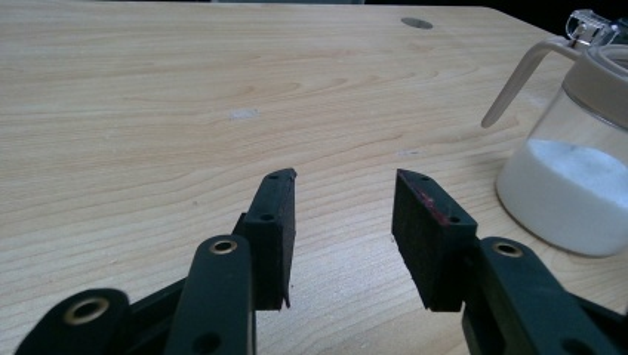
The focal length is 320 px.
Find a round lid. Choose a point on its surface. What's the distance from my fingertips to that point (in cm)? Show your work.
Where the fingertips would meet: at (341, 199), depth ≈ 11.4 cm
Round lid: at (596, 79), depth ≈ 16.2 cm
Ahead = object depth − fingertip depth = 16.2 − 11.4 = 4.8 cm
Right of the fingertips ≈ 13.3 cm
Down from the fingertips ≈ -5.8 cm
Straight-line distance = √(ahead² + right² + down²) = √(4.8² + 13.3² + (-5.8)²) = 15.3 cm
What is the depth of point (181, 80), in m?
0.268
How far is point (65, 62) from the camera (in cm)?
26.6
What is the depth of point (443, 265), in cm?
7.4
